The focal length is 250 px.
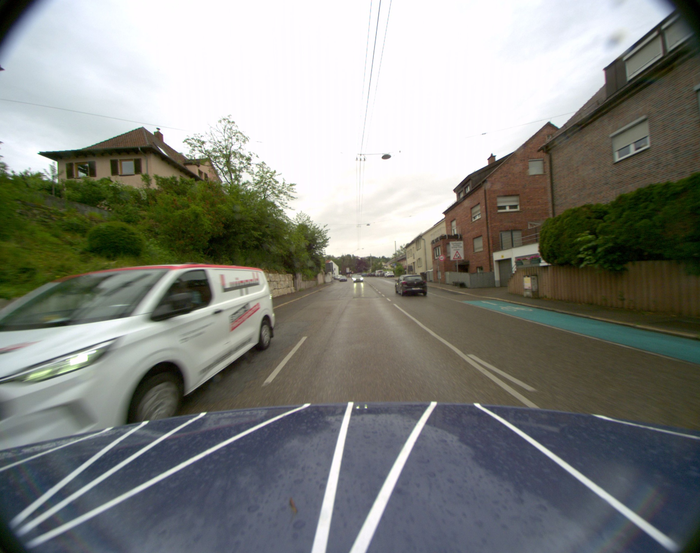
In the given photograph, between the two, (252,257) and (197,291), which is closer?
(197,291)

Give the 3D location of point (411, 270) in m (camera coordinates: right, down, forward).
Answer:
(11.54, -1.78, 47.43)

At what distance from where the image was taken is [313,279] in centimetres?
3829

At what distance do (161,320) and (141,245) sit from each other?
8.74 m

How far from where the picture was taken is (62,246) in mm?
8213

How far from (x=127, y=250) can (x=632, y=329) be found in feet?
52.6

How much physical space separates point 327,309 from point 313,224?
106 feet

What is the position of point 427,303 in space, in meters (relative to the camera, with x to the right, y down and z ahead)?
(4.40, 1.38, 14.16)

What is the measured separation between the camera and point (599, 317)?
8412 millimetres

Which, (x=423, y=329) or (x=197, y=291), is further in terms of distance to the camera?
(x=423, y=329)

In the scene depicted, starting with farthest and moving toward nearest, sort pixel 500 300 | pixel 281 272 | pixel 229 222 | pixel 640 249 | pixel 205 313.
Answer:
pixel 281 272, pixel 229 222, pixel 500 300, pixel 640 249, pixel 205 313

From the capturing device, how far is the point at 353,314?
1087 centimetres

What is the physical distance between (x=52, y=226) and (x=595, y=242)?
64.7 feet

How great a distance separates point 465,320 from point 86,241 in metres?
14.6

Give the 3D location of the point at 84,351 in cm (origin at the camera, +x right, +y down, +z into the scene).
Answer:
(-244, 66, 224)

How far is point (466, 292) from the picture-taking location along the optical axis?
1900 centimetres

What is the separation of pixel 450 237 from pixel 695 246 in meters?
19.6

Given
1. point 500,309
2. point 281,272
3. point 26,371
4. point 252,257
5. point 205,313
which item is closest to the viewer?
point 26,371

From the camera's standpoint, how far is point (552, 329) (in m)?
7.43

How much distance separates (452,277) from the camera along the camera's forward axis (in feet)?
77.4

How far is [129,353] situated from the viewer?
7.87 ft

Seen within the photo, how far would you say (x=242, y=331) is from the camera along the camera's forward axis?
4.62 meters

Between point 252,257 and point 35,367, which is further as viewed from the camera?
point 252,257
